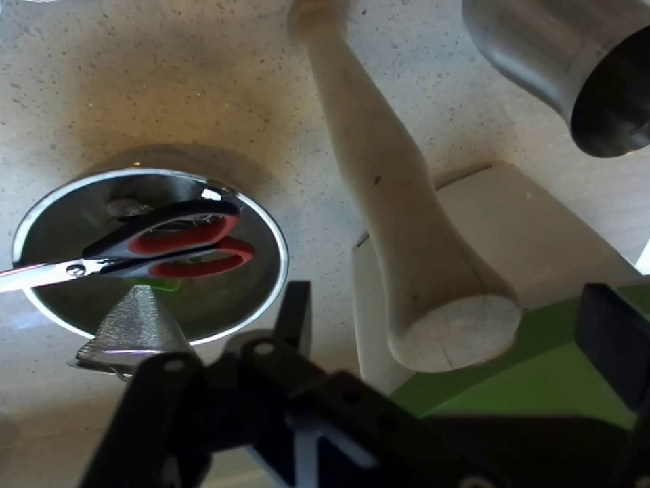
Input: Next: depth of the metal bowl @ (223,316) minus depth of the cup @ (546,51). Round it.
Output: I'd say 18 cm.
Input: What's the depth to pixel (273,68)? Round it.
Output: Maybe 37 cm.
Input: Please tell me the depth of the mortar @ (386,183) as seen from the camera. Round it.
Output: Looks like 20 cm.
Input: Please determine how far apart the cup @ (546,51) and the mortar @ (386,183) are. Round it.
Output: I'd say 15 cm.
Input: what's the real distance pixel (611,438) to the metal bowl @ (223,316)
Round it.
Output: It comes to 40 cm.
